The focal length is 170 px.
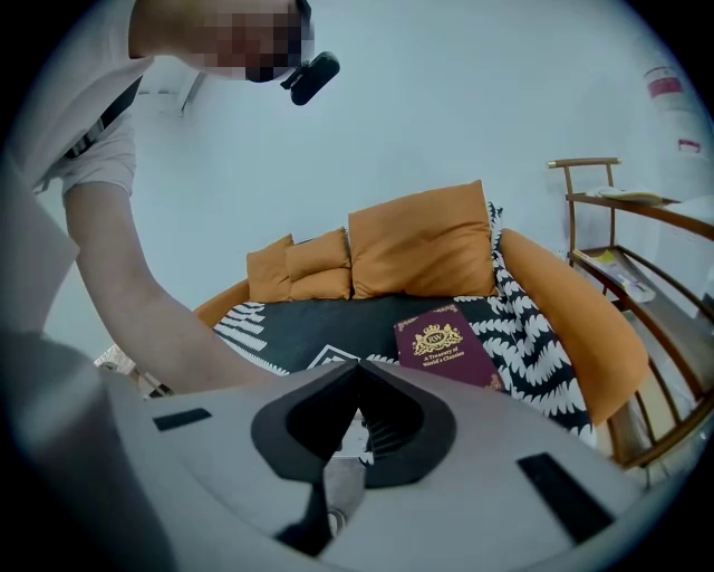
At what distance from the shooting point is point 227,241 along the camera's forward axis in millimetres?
1388

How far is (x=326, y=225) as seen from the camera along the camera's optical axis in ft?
2.91

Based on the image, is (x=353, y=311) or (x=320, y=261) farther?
(x=320, y=261)

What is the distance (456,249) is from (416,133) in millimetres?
511

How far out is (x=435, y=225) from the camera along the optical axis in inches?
19.74

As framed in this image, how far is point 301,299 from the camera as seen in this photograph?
2.803 feet

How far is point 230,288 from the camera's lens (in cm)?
110.2

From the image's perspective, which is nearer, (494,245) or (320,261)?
(494,245)

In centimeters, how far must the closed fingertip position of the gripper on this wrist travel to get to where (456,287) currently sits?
47.5

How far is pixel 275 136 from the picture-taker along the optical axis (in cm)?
77.0

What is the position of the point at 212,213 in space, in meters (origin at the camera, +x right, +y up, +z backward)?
(-1.529, 0.678, -1.357)

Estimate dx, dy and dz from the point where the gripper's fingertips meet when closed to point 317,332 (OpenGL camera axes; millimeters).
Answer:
(-141, -132, -457)

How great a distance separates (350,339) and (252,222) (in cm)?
118.2

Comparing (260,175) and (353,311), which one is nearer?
(353,311)

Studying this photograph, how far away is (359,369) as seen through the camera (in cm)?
9.7

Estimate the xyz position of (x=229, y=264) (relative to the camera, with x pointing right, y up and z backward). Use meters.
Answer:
(-1.363, 0.157, -1.503)

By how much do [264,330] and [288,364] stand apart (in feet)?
1.03

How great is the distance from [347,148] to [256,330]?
96.3 centimetres

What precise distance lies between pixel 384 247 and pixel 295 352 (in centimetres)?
47.2

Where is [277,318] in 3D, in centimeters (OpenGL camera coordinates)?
(-39.5, -19.0, -74.9)

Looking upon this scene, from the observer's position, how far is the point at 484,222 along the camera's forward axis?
0.45 meters

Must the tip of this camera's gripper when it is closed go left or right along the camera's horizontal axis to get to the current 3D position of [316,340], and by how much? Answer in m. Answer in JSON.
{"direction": "left", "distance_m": 0.136}

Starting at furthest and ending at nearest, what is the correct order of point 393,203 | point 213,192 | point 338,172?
point 213,192
point 338,172
point 393,203

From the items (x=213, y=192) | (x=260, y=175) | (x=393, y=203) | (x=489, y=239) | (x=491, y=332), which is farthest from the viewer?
(x=213, y=192)

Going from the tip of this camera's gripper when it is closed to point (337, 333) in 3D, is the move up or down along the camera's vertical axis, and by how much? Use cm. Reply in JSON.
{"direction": "down", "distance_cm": 12.2}

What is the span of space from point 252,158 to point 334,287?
42.31 inches

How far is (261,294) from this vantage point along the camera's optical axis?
3.402ft
